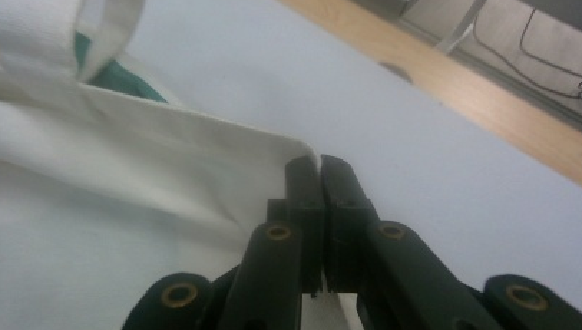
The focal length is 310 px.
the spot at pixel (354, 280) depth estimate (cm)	7.8
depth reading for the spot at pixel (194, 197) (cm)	16.2
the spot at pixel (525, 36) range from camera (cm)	158.3
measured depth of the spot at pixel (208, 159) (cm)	14.6
